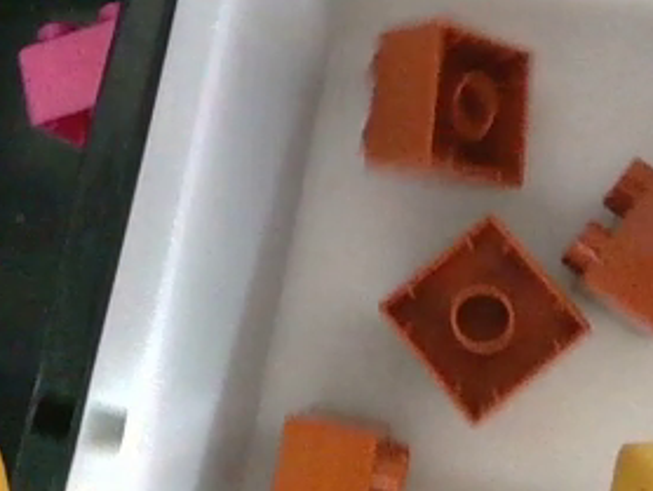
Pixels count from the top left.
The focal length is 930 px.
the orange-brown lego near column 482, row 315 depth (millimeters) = 196
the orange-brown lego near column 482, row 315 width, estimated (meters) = 0.031
